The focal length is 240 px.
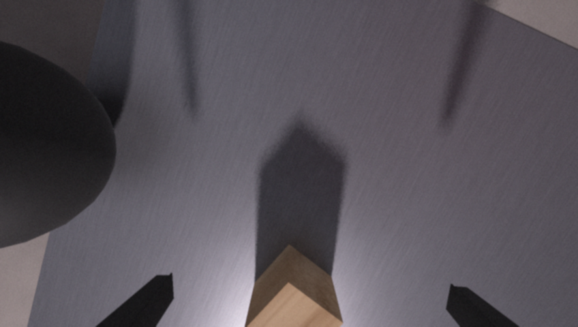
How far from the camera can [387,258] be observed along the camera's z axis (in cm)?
12.0

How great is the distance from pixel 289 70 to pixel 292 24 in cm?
1.8

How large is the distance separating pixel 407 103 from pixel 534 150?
63 mm

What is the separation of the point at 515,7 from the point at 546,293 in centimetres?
13.8

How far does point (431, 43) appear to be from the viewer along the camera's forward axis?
101 mm

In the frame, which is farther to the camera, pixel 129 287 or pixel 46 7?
pixel 129 287

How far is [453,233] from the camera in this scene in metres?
0.117

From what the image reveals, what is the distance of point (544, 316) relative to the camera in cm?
12.5

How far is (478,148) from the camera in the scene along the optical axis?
109 mm

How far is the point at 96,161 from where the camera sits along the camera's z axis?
0.262ft

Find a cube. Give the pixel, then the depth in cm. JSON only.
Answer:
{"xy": [294, 295], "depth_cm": 9.2}

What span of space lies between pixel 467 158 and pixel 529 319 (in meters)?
0.096

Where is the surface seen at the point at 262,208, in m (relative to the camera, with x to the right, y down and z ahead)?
(-0.013, 0.022, 0.116)

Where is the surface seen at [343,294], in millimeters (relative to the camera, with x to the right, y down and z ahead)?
(28, 68, 124)

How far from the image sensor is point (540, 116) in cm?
10.6

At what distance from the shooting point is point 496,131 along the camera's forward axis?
0.354 ft
